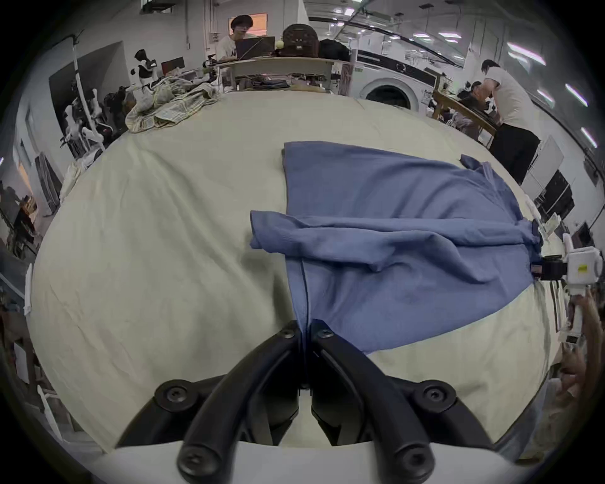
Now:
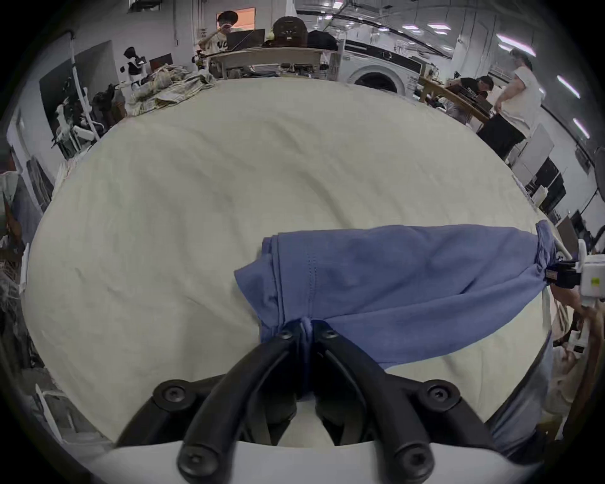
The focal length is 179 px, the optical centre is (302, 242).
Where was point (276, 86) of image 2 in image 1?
[284, 102]
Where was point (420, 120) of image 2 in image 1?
[438, 148]
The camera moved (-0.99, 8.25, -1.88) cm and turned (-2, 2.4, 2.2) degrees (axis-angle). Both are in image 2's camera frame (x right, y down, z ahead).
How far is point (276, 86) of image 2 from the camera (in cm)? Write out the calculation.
Match in image 1: (284, 102)
Lens distortion: too large to triangulate
Depth ≈ 41.4 cm
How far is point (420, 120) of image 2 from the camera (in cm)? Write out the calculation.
Match in image 1: (438, 148)
Lens distortion: too large to triangulate
Depth ≈ 38.1 cm
